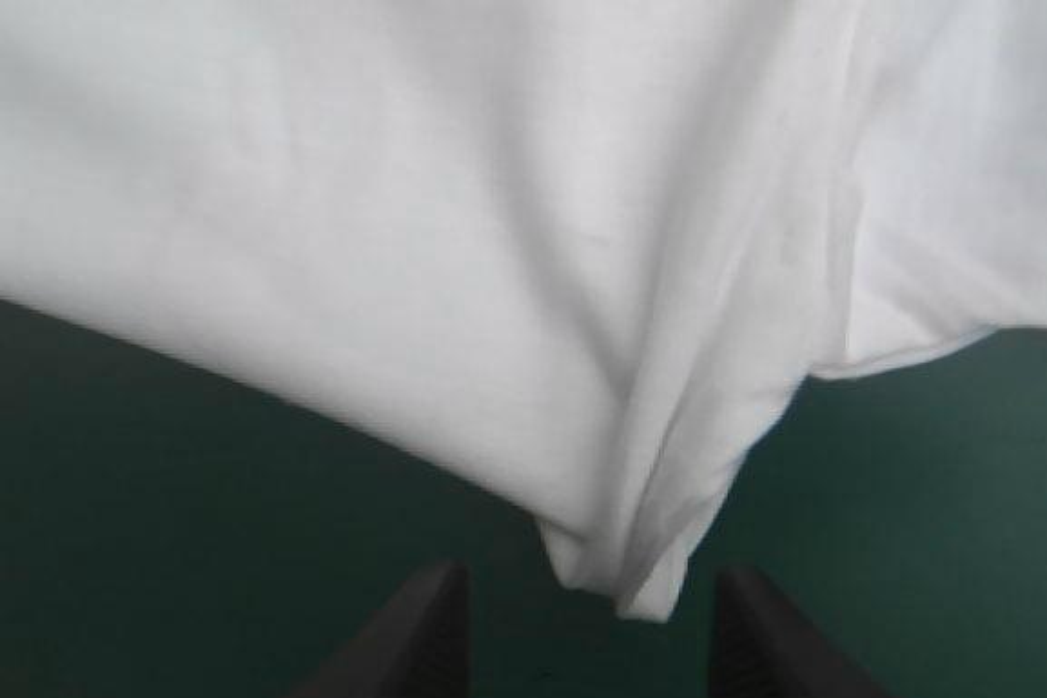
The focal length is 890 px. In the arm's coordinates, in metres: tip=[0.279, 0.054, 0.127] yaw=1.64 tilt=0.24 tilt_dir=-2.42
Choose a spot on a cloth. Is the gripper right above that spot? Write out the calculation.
Cloth: pixel (550, 243)
Spot straight below the gripper: (618, 530)
Error right in the image: about -0.014 m
Error up in the image: about 0.051 m
Image right, in the arm's axes = (cos(yaw), sin(yaw)) = (cos(1.64), sin(1.64)) = (-0.069, 0.998)
Image up, in the arm's axes = (-sin(yaw), cos(yaw)) = (-0.998, -0.069)
Move = error right * image right + error up * image up = -0.014 * (-0.069, 0.998) + 0.051 * (-0.998, -0.069) = (-0.050, -0.017) m
New position = tip + move = (0.279, 0.054) + (-0.050, -0.017) = (0.229, 0.037) m
Distance to move = sqrt((-0.050)^2 + (-0.017)^2) = 0.053 m
Lined up (within 0.02 m)? 0.053 >= 0.02, so no
